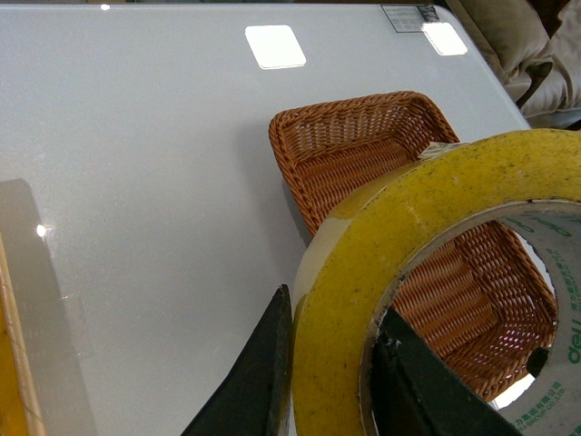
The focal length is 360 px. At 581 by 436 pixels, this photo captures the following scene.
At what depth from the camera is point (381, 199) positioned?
78mm

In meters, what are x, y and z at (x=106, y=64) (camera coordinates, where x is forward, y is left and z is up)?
(0.457, 0.233, 0.201)

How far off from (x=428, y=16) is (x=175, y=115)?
0.570m

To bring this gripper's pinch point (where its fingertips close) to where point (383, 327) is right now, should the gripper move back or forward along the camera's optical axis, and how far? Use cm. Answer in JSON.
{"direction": "back", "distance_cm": 2.1}

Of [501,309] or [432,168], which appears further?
[501,309]

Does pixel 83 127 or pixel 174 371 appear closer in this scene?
pixel 174 371

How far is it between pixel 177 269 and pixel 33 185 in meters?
0.170

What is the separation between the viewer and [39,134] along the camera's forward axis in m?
0.392

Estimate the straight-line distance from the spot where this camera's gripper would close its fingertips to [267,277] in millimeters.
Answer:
296

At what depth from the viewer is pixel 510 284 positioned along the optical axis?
0.422 m

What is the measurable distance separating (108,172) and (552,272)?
405 millimetres

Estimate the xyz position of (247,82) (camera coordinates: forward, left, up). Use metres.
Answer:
(0.509, 0.060, 0.198)

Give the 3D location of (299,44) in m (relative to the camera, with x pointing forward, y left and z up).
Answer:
(0.577, -0.015, 0.286)

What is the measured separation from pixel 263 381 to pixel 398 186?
4.8 centimetres

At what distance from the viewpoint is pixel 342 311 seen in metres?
0.078

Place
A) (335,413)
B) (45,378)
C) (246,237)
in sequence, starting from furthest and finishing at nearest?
(246,237), (45,378), (335,413)

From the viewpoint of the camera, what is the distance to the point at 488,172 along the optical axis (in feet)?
0.254

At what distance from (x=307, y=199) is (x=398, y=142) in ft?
0.704

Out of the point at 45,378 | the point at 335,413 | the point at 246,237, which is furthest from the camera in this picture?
the point at 246,237

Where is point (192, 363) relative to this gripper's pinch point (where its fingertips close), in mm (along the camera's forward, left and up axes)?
(237, 101, -111)

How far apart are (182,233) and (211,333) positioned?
110 millimetres

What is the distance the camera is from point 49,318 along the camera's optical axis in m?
0.320

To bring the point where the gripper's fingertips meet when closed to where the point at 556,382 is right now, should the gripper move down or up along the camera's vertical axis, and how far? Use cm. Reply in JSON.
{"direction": "down", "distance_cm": 3.1}

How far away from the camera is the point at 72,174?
384mm

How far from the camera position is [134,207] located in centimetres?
38.8

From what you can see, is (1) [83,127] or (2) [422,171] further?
(1) [83,127]

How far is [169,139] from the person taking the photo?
43.6cm
